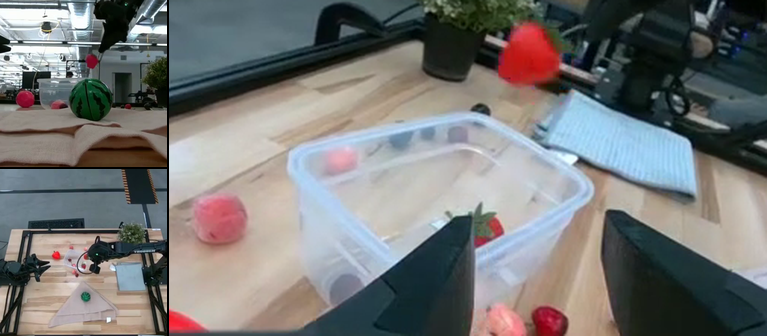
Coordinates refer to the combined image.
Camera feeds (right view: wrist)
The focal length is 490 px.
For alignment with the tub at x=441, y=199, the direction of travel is left.
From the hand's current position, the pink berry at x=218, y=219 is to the left.
